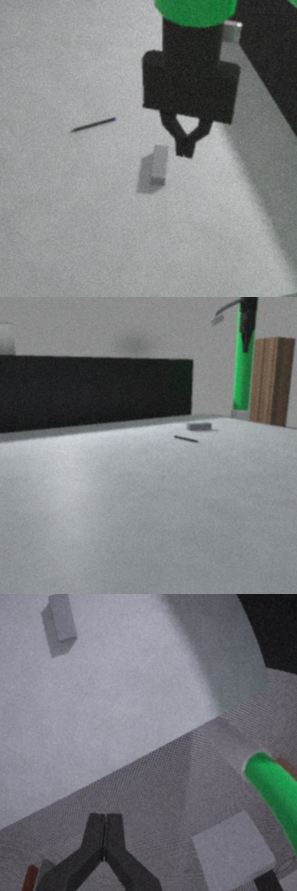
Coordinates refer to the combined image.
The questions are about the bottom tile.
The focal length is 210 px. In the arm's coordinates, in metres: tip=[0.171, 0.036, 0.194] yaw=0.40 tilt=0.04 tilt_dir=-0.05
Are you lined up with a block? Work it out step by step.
Block: pixel (62, 616)
Where the gripper would land: (111, 711)
Error right in the image ≈ -0.075 m
Error up in the image ≈ 0.170 m
Image right, in the arm's axes = (cos(yaw), sin(yaw)) = (cos(0.40), sin(0.40)) = (0.921, 0.389)
Image up, in the arm's axes = (-sin(yaw), cos(yaw)) = (-0.389, 0.921)
Move = error right × image right + error up × image up = -0.075 × (0.921, 0.389) + 0.170 × (-0.389, 0.921) = (-0.135, 0.127) m
Target = tip + move = (0.171, 0.036) + (-0.135, 0.127) = (0.036, 0.163) m
Distance to move = √((-0.135)² + 0.127²) = 0.185 m
Lined up (within 0.02 m)? 0.185 ≥ 0.02, so no
